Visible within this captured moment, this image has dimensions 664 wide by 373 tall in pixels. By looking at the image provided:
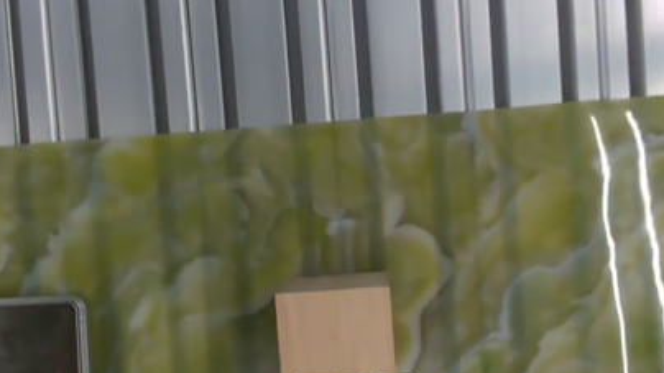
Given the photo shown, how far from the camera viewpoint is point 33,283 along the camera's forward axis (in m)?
0.44

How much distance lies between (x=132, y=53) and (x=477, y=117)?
0.20m

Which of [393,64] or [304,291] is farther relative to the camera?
[393,64]

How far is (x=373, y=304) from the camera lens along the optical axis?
0.38 m

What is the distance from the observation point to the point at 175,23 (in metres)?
0.44

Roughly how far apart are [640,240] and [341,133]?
18.8 cm

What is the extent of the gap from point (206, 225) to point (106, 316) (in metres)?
0.08

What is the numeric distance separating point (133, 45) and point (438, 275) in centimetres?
22.2

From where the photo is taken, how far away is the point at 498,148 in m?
0.43

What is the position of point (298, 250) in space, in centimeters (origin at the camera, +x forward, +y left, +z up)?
(43.6, 2.0, -3.8)

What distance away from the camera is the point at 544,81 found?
1.424 ft

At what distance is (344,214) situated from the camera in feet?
1.43

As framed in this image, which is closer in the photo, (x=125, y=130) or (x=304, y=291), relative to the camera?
(x=304, y=291)

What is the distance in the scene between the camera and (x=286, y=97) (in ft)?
1.43

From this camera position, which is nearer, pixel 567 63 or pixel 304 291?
pixel 304 291

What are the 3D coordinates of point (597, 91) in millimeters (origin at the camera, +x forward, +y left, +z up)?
(434, -156, 56)

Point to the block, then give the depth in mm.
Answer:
(334, 329), 379 mm

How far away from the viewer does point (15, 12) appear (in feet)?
1.44
